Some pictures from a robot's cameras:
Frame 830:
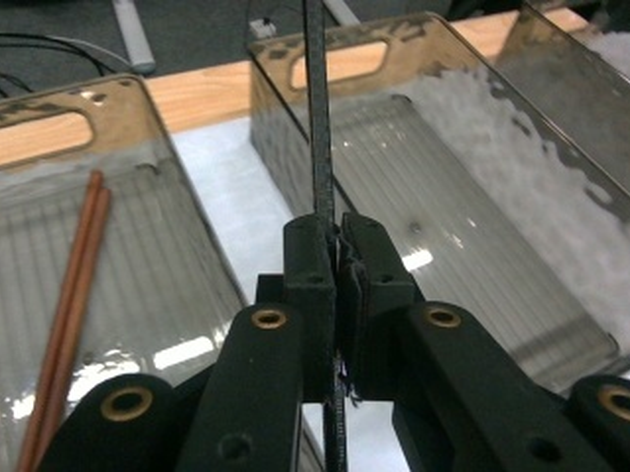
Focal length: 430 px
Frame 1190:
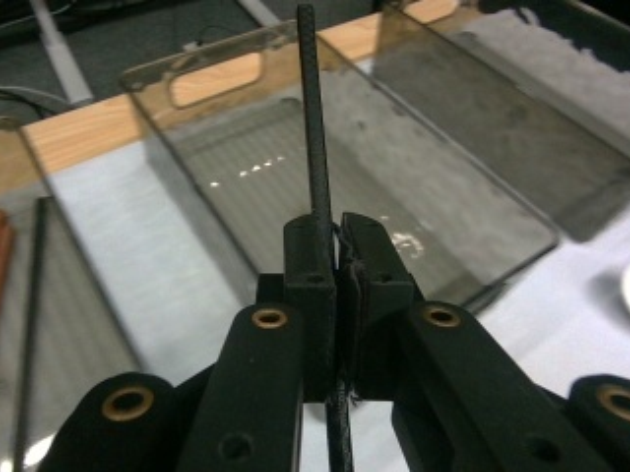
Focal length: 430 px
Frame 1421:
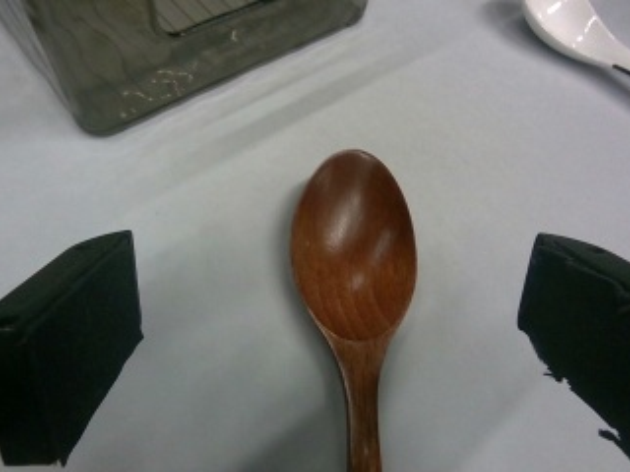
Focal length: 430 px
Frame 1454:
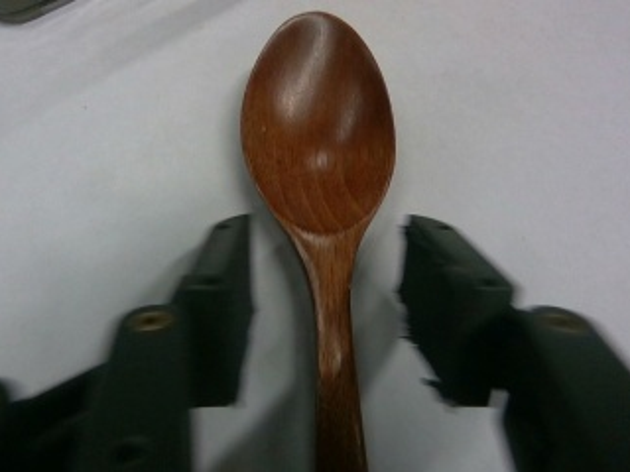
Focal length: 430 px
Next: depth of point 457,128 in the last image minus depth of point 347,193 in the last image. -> ~4.1 centimeters.
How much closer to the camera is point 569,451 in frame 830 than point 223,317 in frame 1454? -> 2.3 centimeters.
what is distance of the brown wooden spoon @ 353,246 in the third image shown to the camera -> ~14.1 centimeters.
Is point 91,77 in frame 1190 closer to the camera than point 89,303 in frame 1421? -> No.
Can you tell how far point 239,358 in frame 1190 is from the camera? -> ~6.2 centimeters.
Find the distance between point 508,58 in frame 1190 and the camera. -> ~47.5 centimeters.
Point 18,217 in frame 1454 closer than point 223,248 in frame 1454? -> No.
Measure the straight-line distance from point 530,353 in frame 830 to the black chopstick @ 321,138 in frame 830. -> ~22.9 centimeters.
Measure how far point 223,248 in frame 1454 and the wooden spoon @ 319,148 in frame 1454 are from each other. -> ~3.4 centimeters.
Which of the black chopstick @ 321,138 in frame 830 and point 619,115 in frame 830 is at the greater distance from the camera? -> Point 619,115 in frame 830.
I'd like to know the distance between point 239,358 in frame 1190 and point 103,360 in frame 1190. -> ~22.6 centimeters.
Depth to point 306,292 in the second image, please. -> ~7.7 centimeters.
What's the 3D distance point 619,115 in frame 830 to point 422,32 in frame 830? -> ~15.4 centimeters.
